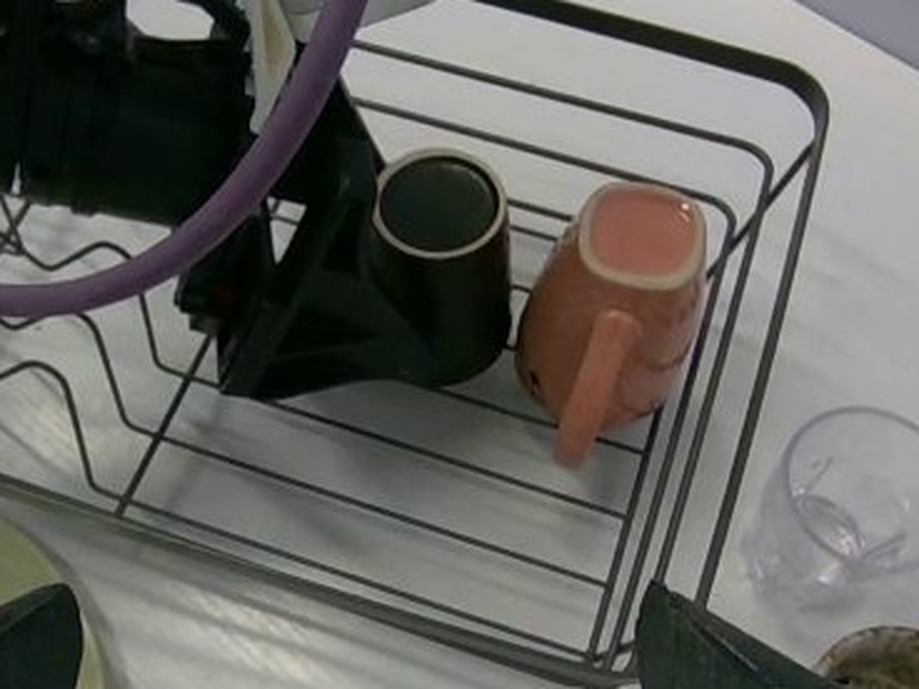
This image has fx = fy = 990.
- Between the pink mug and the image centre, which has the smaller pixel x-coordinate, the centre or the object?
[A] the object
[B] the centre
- B
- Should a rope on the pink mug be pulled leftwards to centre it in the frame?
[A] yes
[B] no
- A
